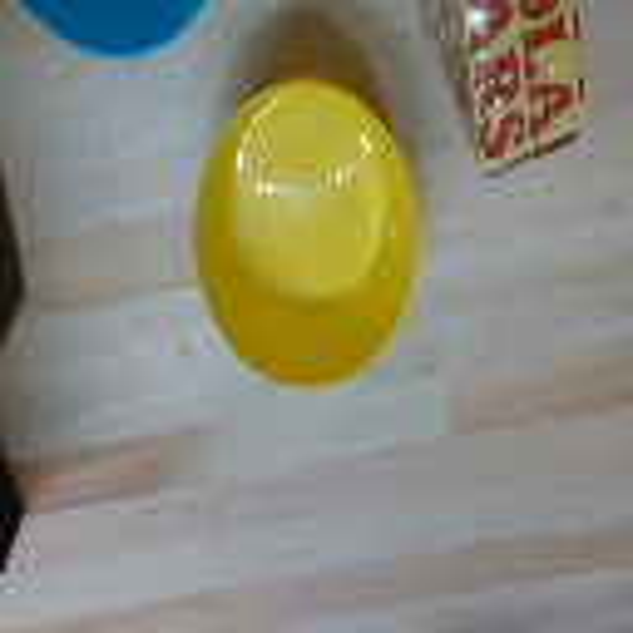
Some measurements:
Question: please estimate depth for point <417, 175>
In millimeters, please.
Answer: 322

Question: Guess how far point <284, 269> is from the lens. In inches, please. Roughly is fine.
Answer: 13

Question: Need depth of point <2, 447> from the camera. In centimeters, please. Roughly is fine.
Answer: 37

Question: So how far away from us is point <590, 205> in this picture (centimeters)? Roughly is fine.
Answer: 33

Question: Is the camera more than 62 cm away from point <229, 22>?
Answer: No

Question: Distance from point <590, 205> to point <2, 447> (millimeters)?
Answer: 353

